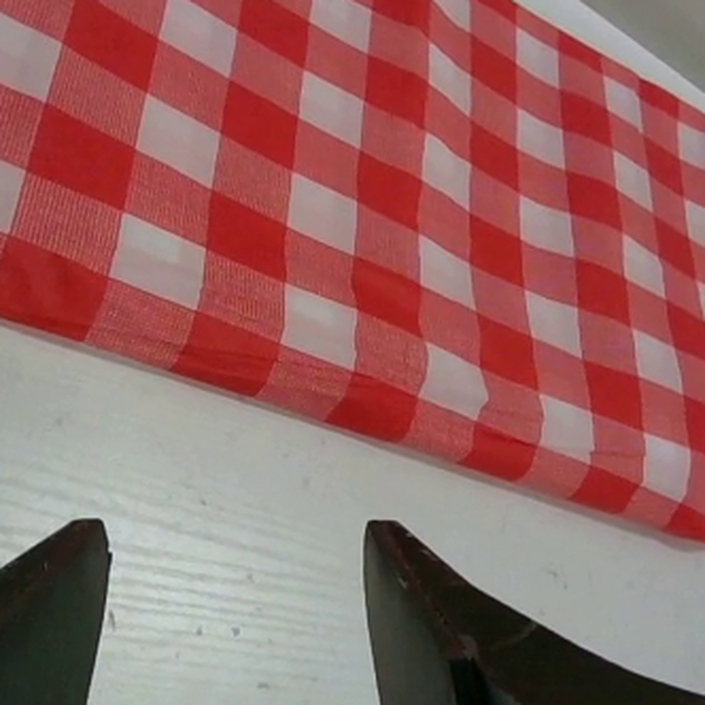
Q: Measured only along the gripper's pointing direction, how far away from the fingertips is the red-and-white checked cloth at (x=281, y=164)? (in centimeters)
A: 21.2
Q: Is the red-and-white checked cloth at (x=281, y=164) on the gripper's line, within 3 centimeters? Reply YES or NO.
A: NO
